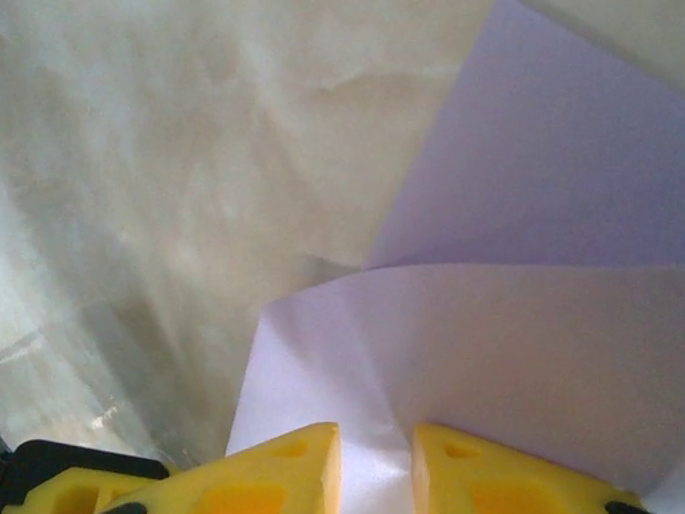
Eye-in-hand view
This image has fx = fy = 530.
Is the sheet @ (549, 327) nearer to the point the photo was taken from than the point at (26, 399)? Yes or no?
yes
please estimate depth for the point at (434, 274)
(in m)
0.081
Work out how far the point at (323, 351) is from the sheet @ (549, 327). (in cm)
4.5
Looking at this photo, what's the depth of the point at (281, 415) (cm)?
11.7
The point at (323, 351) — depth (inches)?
4.0
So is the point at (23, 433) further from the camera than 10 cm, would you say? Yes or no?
yes
